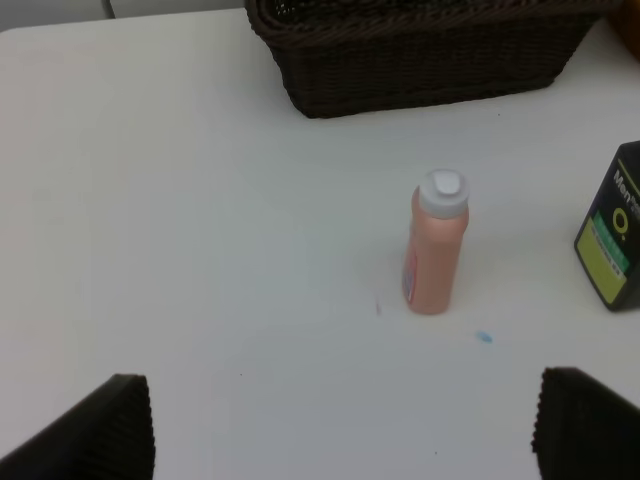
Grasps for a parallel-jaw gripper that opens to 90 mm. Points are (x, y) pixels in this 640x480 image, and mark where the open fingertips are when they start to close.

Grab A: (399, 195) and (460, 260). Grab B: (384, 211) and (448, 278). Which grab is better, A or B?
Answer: A

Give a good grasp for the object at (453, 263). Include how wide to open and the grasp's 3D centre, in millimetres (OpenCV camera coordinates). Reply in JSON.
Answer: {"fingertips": [[392, 215], [486, 229]], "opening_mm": 56, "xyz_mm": [68, -13, 365]}

